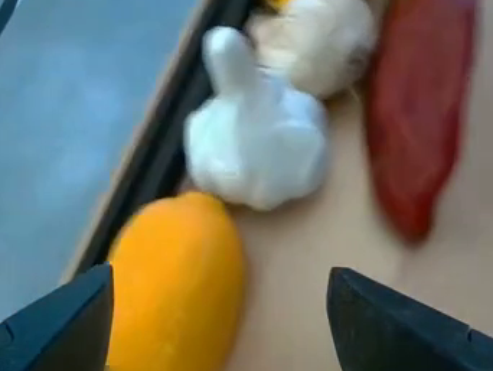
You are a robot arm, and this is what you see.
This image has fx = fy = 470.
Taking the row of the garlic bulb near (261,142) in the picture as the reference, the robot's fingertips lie below it.
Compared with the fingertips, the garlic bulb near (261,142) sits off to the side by 1.8cm right.
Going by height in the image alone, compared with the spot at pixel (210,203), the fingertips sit lower.
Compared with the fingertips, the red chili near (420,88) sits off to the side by 7.7cm right.
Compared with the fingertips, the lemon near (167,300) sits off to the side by 1.5cm left.
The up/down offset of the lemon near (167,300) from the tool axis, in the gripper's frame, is 2.8cm down.
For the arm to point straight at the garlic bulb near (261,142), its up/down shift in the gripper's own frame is 1.8cm up.
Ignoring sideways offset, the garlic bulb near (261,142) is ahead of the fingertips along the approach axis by 6.9cm.
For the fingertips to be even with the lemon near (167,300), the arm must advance 3.7cm.
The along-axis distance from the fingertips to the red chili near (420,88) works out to 7.9cm.
